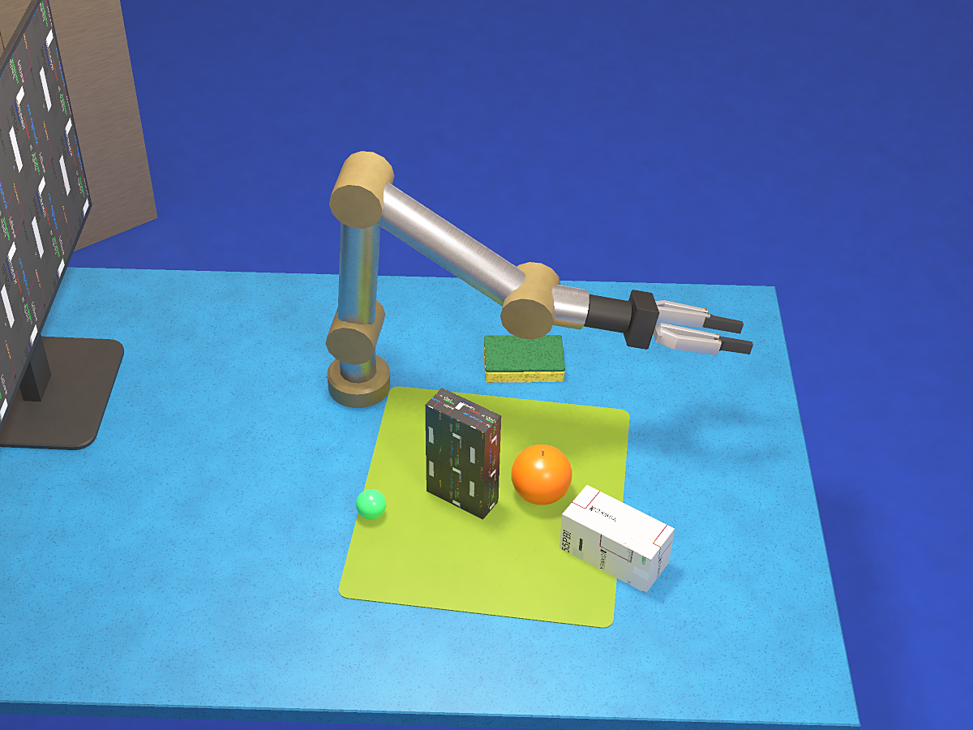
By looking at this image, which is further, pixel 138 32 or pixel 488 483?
pixel 138 32

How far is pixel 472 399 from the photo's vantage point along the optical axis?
205.5cm

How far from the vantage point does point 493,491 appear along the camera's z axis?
6.178 feet

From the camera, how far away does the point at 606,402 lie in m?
2.058

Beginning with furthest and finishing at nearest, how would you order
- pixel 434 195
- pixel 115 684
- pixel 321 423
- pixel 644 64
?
pixel 644 64 > pixel 434 195 > pixel 321 423 > pixel 115 684

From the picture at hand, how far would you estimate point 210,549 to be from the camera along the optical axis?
184.9cm

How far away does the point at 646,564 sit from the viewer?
177.1 centimetres

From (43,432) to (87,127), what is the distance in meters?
1.329

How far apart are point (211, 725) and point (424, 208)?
3.476 ft

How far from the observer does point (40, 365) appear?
2014 millimetres

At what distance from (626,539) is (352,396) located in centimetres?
46.4

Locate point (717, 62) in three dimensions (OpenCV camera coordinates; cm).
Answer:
(63.6, -82.9, 395.1)

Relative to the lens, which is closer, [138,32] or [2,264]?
[2,264]

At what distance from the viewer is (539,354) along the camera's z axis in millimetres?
2090

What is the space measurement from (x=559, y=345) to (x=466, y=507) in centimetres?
32.8

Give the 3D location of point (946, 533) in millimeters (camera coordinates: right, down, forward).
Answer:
(874, 320, 2733)

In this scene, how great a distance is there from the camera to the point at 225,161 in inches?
140.61

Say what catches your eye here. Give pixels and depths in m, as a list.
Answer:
- sponge [524,359]: 2.080 m
